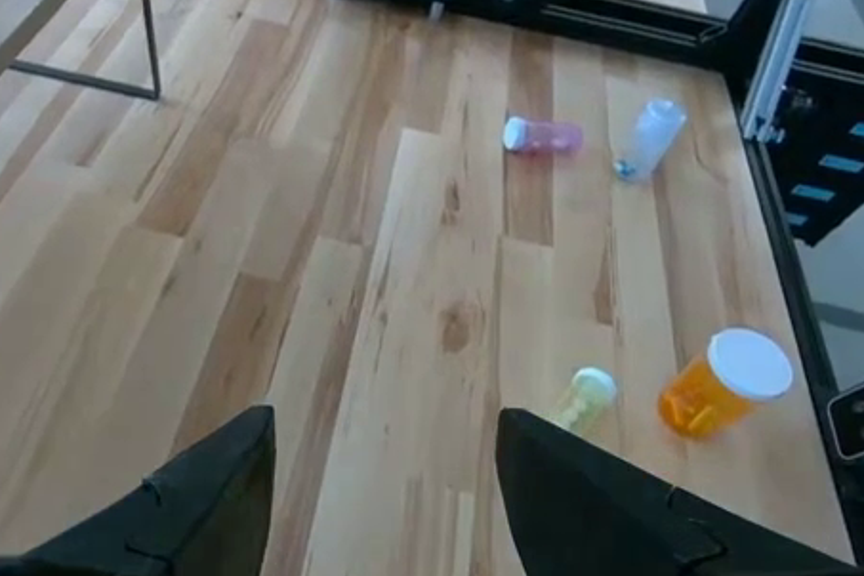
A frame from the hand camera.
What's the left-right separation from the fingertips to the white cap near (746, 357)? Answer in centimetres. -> right: 22 centimetres
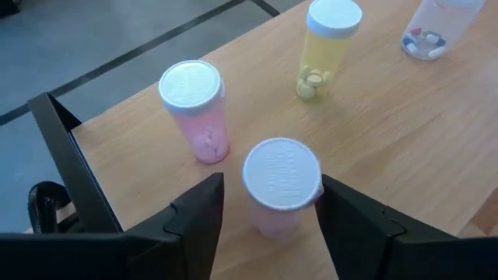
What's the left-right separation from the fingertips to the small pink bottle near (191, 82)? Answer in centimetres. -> left: 3 centimetres
